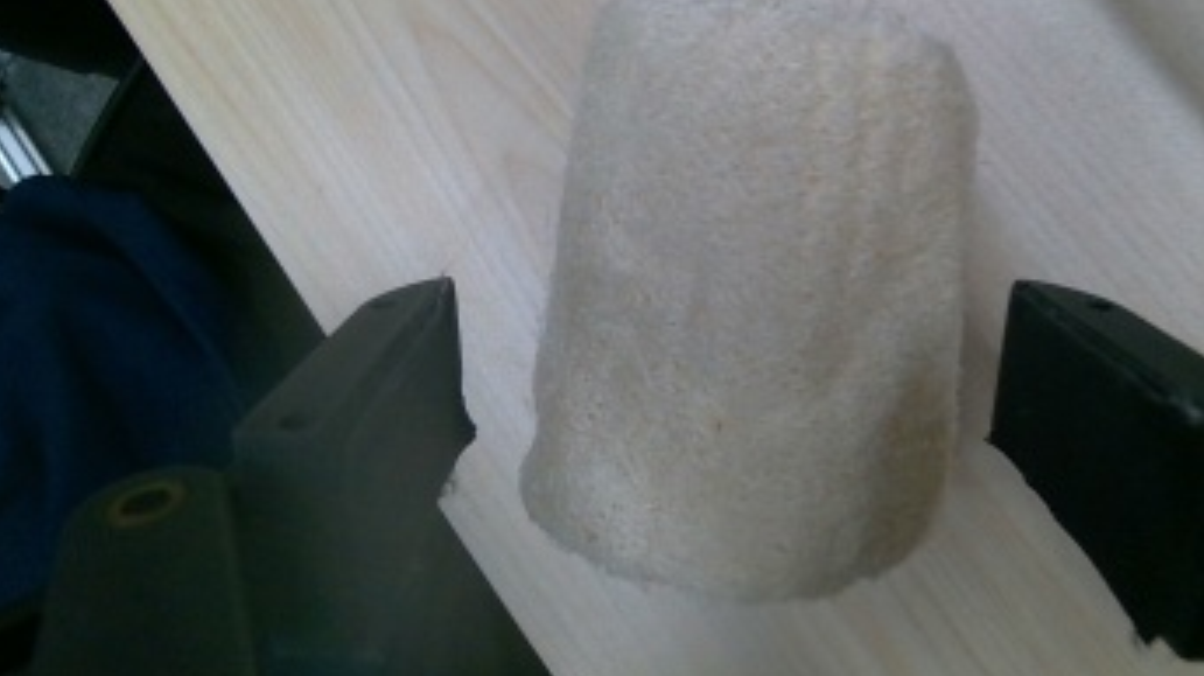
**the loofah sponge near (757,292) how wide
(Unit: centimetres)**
Around 5.9 cm, I'd say.

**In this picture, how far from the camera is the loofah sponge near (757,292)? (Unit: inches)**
The camera is 3.8 in from the loofah sponge near (757,292).

